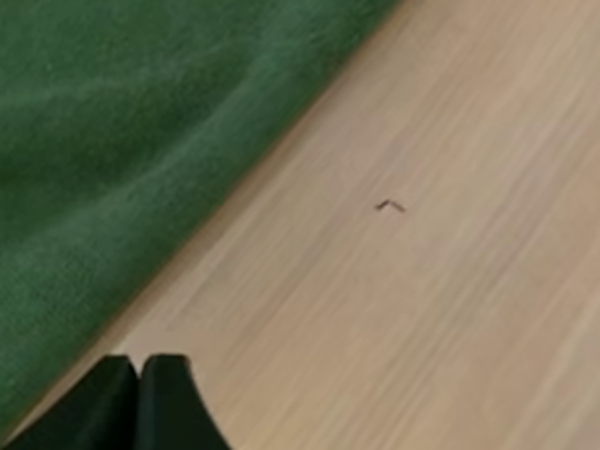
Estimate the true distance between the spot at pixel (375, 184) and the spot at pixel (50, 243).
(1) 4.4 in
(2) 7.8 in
1

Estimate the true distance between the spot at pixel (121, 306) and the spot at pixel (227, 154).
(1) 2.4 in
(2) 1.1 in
1

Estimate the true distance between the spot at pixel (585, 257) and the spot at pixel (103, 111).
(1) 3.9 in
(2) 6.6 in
2

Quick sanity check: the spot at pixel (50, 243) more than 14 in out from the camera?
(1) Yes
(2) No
2

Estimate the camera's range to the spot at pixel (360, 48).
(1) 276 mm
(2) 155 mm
1

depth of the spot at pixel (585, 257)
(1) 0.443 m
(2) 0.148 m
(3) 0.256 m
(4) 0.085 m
3

